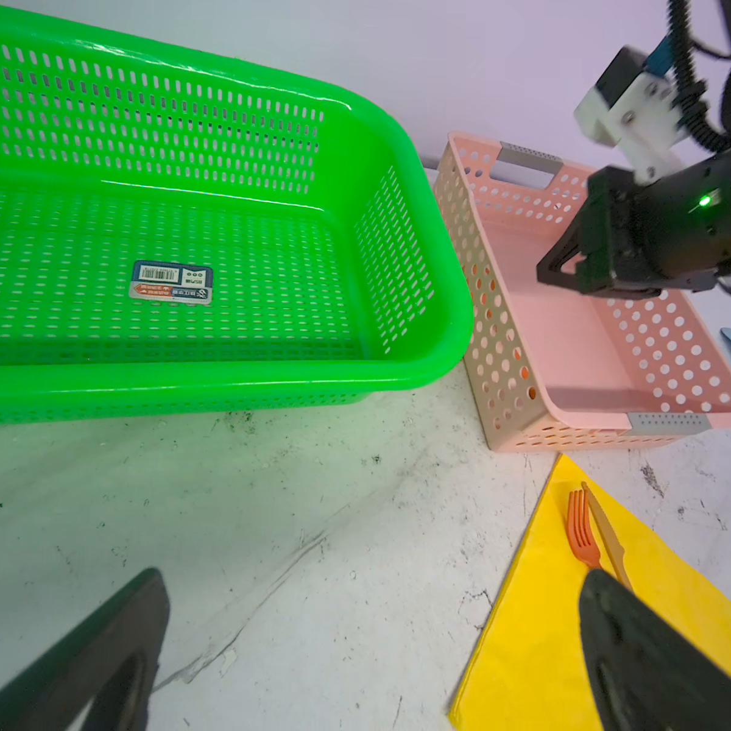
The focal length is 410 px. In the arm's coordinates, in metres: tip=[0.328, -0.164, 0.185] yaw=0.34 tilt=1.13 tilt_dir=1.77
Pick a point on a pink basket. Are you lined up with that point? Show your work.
Pink basket: at (589, 371)
Where the gripper would land if lowered straight down: (282, 653)
Error right in the picture ≈ 0.272 m
Error up in the picture ≈ 0.219 m
Picture right, in the arm's axes = (cos(yaw), sin(yaw)) = (cos(0.34), sin(0.34)) = (0.943, 0.333)
Picture up, in the arm's axes = (-sin(yaw), cos(yaw)) = (-0.333, 0.943)
Move = error right × picture right + error up × picture up = 0.272 × (0.943, 0.333) + 0.219 × (-0.333, 0.943) = (0.184, 0.297) m
New position = tip + move = (0.328, -0.164) + (0.184, 0.297) = (0.512, 0.133) m
Length of the move = √(0.184² + 0.297²) = 0.349 m
Lined up (within 0.02 m)? 0.349 ≥ 0.02, so no
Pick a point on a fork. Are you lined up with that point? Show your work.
Fork: at (585, 549)
Where the gripper would land if lowered straight down: (282, 653)
Error right in the picture ≈ 0.212 m
Error up in the picture ≈ 0.061 m
Picture right, in the arm's axes = (cos(yaw), sin(yaw)) = (cos(0.34), sin(0.34)) = (0.943, 0.333)
Picture up, in the arm's axes = (-sin(yaw), cos(yaw)) = (-0.333, 0.943)
Move = error right × picture right + error up × picture up = 0.212 × (0.943, 0.333) + 0.061 × (-0.333, 0.943) = (0.180, 0.128) m
New position = tip + move = (0.328, -0.164) + (0.180, 0.128) = (0.508, -0.036) m
Length of the move = √(0.180² + 0.128²) = 0.221 m
Lined up (within 0.02 m)? 0.221 ≥ 0.02, so no
